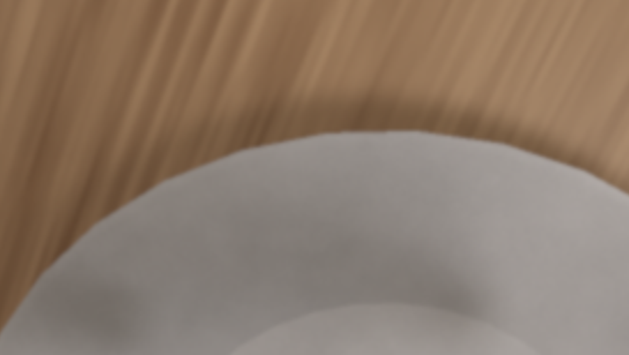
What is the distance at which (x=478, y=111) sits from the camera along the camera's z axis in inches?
7.08

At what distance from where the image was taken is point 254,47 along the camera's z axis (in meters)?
0.182

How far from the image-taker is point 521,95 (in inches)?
7.00

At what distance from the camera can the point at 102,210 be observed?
0.197 metres

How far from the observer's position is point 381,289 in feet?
0.618

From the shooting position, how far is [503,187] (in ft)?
0.550
